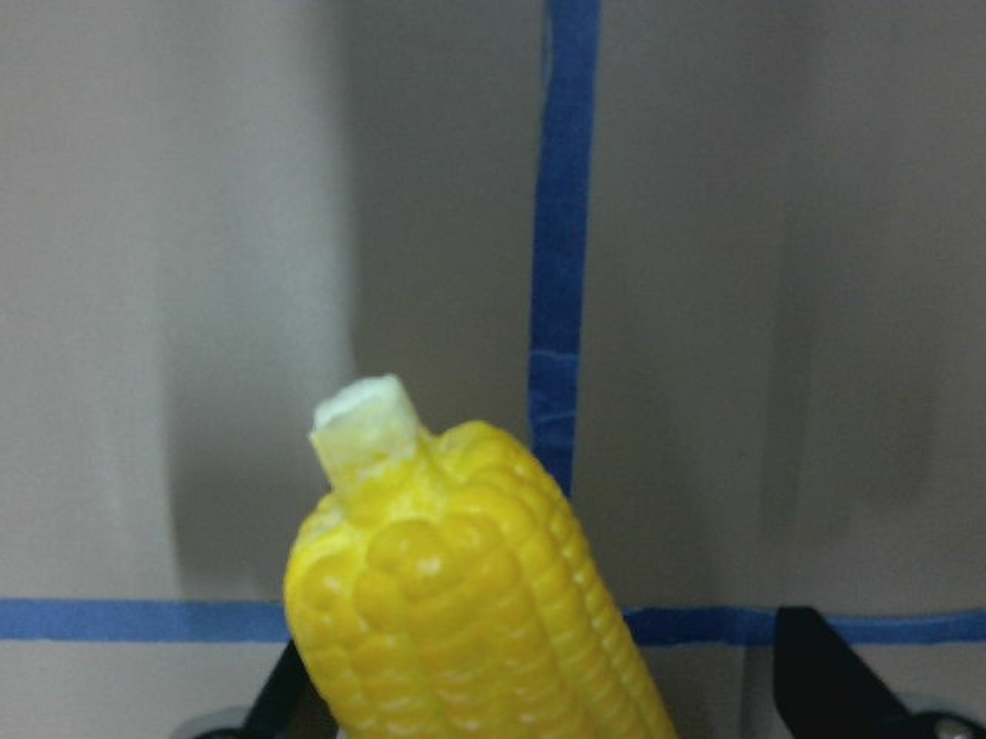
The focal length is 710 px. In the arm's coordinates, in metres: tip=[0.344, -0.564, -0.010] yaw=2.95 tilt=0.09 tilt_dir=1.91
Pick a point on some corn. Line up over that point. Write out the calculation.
Corn: at (462, 616)
Where the gripper would land: (552, 628)
Offset right in the picture ≈ -0.019 m
Offset up in the picture ≈ 0.033 m
Picture right, in the arm's axes = (cos(yaw), sin(yaw)) = (cos(2.95), sin(2.95)) = (-0.982, 0.190)
Picture up, in the arm's axes = (-sin(yaw), cos(yaw)) = (-0.190, -0.982)
Move = offset right × picture right + offset up × picture up = -0.019 × (-0.982, 0.190) + 0.033 × (-0.190, -0.982) = (0.012, -0.036) m
New position = tip + move = (0.344, -0.564) + (0.012, -0.036) = (0.356, -0.600) m
Distance to move = √(0.012² + (-0.036)²) = 0.038 m
Lined up to begin with (within 0.02 m)? 0.038 ≥ 0.02, so no
